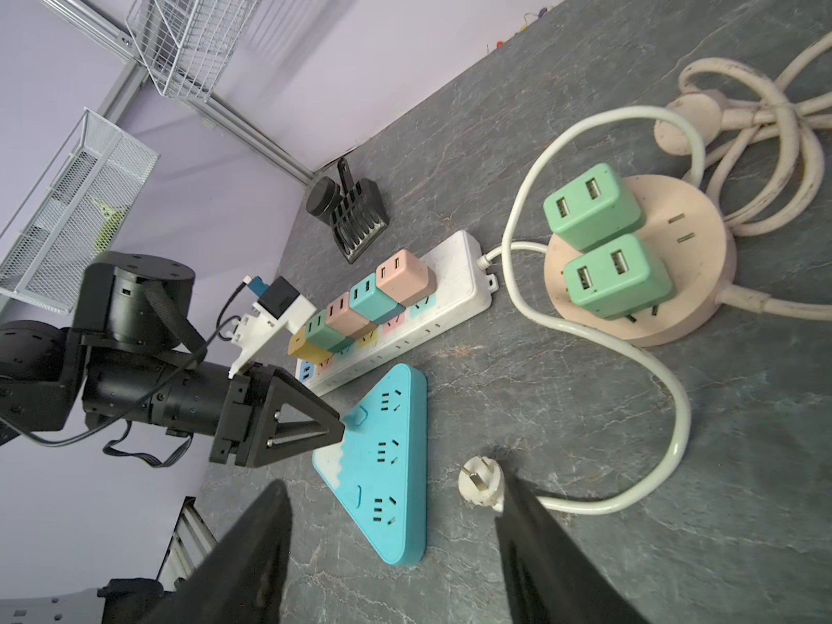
Operator: If you reflected this image in a mirror held along its bottom edge, would the reflection show the round pink socket to the right or left of the loose white three-pin plug?
a) left b) right
Robot: b
Operator: If a robot asked for the item further left, in the camera's view, chose wrongly, which did it take, the round pink socket or the loose white three-pin plug?
a) the loose white three-pin plug b) the round pink socket
Robot: b
Operator: To push the white power strip away from the gripper, which side of it should your hand go on, right or left, as seen from the camera?
a) right b) left
Robot: b
Operator: If the gripper and the white power strip were listed in the camera's left-to-right order, would the white power strip come last?
a) yes b) no
Robot: a
Operator: Would the round pink socket need a longer hook than the white power strip to pull it in to the camera?
a) no b) yes
Robot: a
